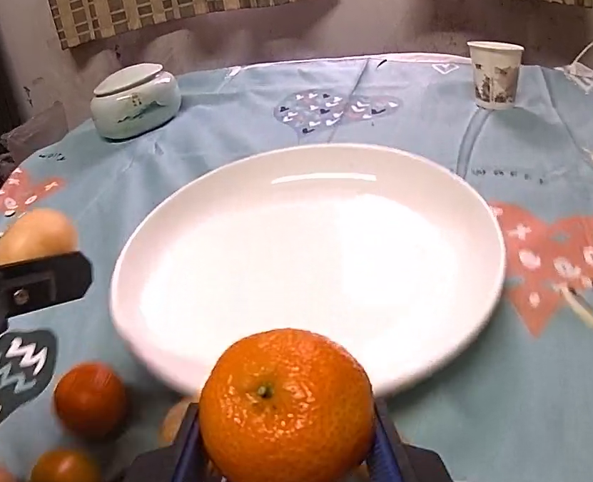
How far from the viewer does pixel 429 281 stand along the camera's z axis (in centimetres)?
27.0

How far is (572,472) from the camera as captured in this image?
0.158 meters

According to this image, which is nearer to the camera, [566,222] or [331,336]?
[331,336]

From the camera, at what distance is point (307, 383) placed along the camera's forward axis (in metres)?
0.095

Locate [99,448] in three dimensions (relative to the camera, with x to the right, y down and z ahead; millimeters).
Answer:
(-111, 113, 208)

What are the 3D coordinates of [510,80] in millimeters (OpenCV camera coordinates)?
(265, -209, 479)

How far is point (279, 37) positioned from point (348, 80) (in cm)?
66.5

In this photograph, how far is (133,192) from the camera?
1.467ft

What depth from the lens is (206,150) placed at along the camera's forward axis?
1.631ft

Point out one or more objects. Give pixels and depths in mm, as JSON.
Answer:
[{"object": "plate", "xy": [181, 236], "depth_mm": 338}]

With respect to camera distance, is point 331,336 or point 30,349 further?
point 30,349

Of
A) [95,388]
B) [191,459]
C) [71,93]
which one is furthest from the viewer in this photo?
[71,93]

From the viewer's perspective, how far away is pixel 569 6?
87.9 centimetres

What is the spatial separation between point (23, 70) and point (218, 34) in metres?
0.849

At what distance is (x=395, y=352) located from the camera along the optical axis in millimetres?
229

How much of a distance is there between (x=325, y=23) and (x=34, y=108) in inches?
46.35

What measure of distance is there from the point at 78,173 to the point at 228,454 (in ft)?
1.744

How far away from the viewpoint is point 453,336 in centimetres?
20.1
